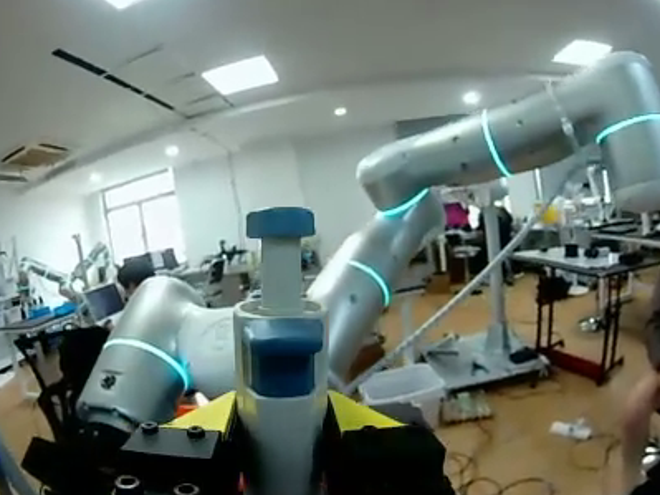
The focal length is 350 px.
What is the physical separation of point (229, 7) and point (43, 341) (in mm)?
2169

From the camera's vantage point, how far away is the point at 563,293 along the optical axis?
3.354 m

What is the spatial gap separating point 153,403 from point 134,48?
2.601 m

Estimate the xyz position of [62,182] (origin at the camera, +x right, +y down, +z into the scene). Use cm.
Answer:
(-402.8, -105.9, 415.6)

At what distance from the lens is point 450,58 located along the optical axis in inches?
124.69

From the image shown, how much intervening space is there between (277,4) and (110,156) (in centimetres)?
315.4

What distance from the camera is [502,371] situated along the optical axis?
77.19 inches

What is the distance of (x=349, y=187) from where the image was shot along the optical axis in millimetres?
5341

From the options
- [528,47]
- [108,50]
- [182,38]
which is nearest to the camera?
[108,50]

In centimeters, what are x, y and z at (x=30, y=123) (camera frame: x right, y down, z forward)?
(-271.8, -123.0, 223.1)

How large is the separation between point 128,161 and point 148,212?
125.8 centimetres

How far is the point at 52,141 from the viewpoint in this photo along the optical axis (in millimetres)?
2852

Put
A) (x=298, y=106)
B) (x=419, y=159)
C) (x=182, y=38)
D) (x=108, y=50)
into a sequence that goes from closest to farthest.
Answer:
(x=419, y=159) < (x=108, y=50) < (x=182, y=38) < (x=298, y=106)

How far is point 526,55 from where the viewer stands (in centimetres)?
298.3

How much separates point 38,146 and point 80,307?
6.678ft

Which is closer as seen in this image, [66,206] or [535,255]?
[535,255]

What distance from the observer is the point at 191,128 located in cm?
376.0

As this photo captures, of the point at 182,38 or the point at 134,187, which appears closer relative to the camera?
the point at 182,38

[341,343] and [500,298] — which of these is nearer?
[341,343]

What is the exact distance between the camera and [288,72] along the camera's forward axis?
3.123m

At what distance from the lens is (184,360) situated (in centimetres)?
30.1

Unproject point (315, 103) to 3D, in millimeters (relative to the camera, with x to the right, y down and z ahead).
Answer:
(-136, -1693, 3895)

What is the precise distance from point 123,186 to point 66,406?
17.177 feet
